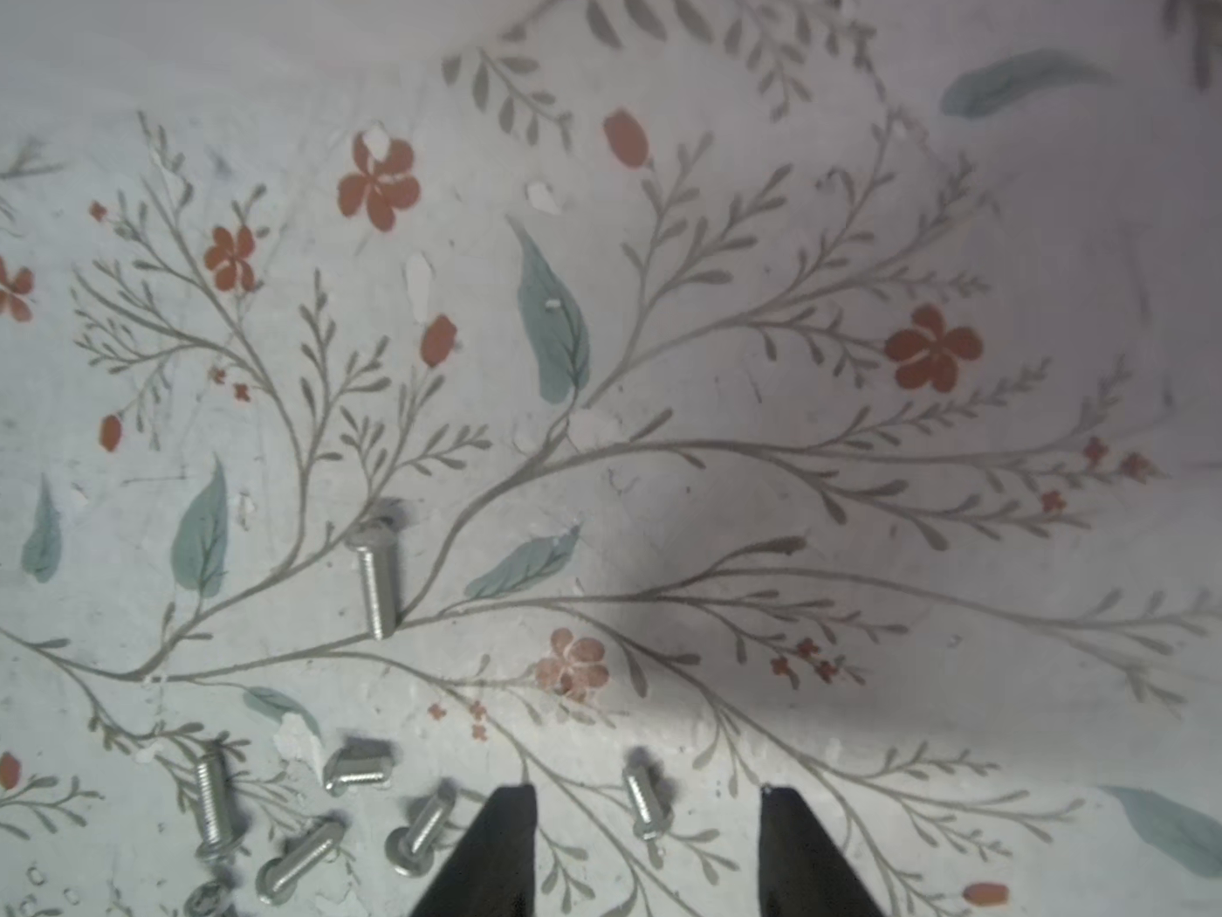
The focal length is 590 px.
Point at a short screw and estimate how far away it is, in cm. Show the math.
Pixel: (641, 789)
Endpoints: (640, 764), (654, 839)
Size in pixels = sqrt((654 - 640)**2 + (839 - 764)**2) = 76 px
True size ~ 1.5 cm
Depth = focal length * true size / size in pixels = 590 * 1.5 / 76 = 11.6 cm
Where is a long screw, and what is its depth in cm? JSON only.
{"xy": [216, 825], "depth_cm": 14.3}
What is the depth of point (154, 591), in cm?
14.0
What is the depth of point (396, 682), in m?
0.13
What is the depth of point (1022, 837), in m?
0.11
